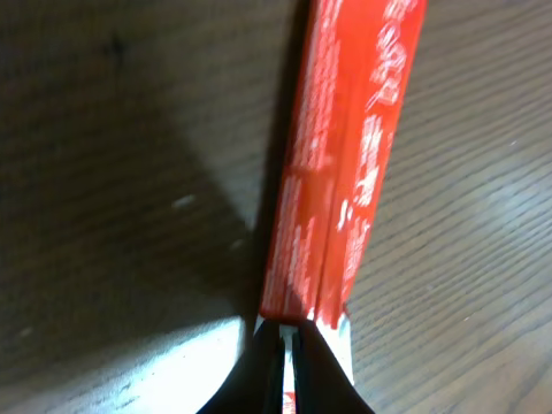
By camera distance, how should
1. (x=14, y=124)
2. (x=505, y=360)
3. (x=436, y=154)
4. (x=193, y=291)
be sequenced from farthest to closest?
(x=505, y=360)
(x=436, y=154)
(x=193, y=291)
(x=14, y=124)

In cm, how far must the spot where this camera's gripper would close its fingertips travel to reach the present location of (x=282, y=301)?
0.9

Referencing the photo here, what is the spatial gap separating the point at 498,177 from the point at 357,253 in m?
0.07

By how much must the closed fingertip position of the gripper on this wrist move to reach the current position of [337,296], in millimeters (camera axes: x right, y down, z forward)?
(16, -9, 7)

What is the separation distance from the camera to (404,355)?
136mm

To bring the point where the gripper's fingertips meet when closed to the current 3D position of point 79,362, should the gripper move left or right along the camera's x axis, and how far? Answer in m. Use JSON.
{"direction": "left", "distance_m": 0.048}

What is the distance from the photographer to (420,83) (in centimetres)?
11.0

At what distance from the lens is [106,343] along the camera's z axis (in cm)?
9.1

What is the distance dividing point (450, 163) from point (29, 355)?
12.9cm

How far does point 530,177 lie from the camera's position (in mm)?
142

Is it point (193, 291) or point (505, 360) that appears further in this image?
point (505, 360)

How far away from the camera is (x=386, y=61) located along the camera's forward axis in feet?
0.30

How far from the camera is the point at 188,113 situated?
0.09 m

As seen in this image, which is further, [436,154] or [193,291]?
[436,154]

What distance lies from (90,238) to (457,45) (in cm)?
11.5

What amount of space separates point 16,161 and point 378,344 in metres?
0.12

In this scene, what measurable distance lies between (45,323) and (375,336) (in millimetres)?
98

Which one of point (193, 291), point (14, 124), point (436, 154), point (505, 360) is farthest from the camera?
point (505, 360)

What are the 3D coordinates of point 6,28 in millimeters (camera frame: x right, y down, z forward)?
(-49, -33, 69)

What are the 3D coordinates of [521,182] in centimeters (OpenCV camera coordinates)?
(9.4, -0.9, 14.0)

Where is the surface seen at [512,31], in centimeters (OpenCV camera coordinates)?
(7.7, -5.7, 11.9)

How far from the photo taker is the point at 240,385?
62mm

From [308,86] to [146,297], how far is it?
0.212 ft

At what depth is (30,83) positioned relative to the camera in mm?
72

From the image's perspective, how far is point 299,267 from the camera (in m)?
0.10

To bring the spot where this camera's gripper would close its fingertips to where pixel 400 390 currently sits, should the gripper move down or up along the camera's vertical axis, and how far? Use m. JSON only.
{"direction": "down", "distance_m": 0.036}
